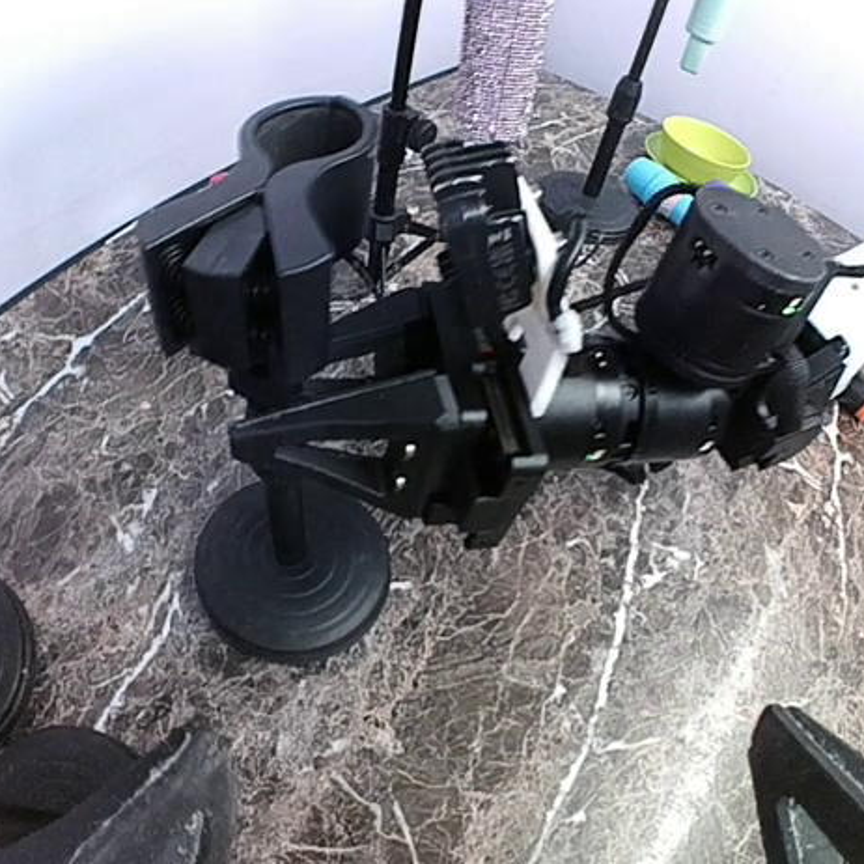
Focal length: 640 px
What's the distance from the claw tips to the short round-based stand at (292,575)? A rough figure will do. Tell me briefly.
Around 25 centimetres, I'd say.
